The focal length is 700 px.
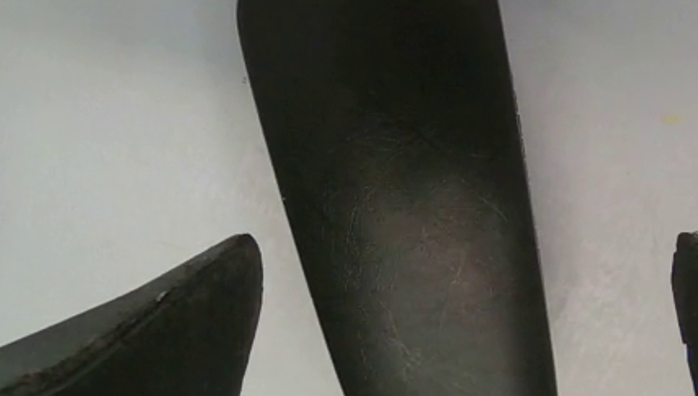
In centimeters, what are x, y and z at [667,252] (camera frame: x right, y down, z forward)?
(10.2, 1.8, 21.2)

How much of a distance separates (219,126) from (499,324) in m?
0.093

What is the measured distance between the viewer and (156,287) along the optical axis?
0.392 ft

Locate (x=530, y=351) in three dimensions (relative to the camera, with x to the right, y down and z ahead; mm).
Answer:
(50, 42, 188)

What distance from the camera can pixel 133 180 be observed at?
0.209 metres

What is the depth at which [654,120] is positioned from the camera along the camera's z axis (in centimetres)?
19.4

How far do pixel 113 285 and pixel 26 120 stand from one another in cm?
5.3

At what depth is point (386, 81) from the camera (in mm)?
160

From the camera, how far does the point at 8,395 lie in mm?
79

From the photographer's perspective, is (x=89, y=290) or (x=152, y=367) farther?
(x=89, y=290)

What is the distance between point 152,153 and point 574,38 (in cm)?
12.1

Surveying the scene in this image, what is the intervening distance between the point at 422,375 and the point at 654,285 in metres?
0.085

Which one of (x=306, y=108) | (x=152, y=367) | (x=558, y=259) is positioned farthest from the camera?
(x=558, y=259)

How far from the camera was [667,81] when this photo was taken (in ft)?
0.619

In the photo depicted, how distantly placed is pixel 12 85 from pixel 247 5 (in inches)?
2.95

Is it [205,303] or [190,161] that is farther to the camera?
[190,161]

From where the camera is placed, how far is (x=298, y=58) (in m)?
0.162

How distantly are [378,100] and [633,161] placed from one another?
87 millimetres

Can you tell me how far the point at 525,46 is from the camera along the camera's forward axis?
187 millimetres

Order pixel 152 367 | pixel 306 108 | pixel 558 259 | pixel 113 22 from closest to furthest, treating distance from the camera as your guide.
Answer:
pixel 152 367
pixel 306 108
pixel 113 22
pixel 558 259

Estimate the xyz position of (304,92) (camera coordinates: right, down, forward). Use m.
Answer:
(-0.009, -0.024, 0.164)

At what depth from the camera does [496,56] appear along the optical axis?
157 millimetres

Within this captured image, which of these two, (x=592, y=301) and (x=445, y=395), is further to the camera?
(x=592, y=301)
